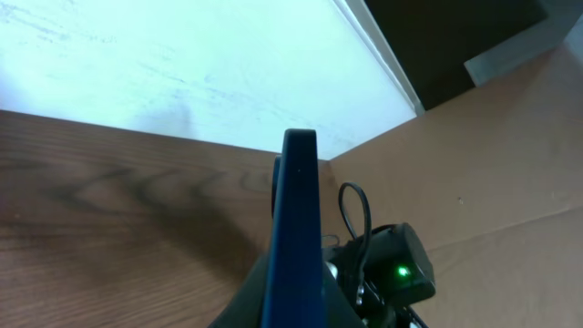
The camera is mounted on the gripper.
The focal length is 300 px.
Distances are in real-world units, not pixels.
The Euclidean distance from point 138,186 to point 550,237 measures 1000 mm.
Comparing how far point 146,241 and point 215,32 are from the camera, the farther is point 146,241.
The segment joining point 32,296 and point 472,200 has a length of 999 mm.
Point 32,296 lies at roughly 294 mm from the camera.
